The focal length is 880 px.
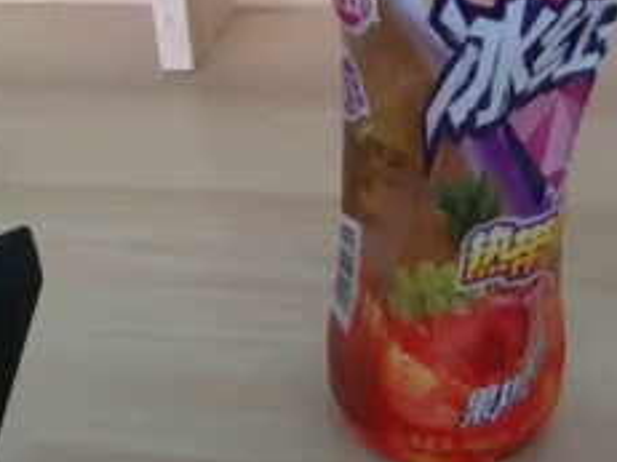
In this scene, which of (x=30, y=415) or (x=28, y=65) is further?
(x=28, y=65)

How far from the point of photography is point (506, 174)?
0.185 meters

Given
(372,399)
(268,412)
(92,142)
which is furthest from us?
(92,142)

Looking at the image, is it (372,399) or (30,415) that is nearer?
(372,399)

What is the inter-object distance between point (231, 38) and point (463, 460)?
0.329 metres

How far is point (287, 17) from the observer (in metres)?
0.515

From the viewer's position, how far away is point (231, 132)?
1.344ft

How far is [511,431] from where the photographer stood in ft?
0.732

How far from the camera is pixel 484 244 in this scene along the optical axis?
0.195 metres

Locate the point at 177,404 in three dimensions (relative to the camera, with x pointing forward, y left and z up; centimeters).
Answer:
(26.5, 4.0, -5.3)

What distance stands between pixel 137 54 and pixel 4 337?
1.334 feet

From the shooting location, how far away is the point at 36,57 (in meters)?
0.500

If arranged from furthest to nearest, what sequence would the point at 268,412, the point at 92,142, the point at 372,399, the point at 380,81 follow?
1. the point at 92,142
2. the point at 268,412
3. the point at 372,399
4. the point at 380,81

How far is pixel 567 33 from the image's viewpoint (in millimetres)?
165

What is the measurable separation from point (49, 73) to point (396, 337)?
13.09 inches

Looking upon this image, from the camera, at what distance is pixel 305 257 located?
32.3cm

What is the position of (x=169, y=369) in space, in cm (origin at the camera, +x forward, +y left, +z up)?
(27.8, 4.4, -4.5)

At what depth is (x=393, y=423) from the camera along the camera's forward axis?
22.4 cm

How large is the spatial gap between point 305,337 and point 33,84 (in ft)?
0.857

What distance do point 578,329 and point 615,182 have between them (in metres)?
0.096

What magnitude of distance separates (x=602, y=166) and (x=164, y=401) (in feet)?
0.686

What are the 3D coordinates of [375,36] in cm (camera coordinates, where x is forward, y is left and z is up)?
(17.2, -1.3, 3.7)
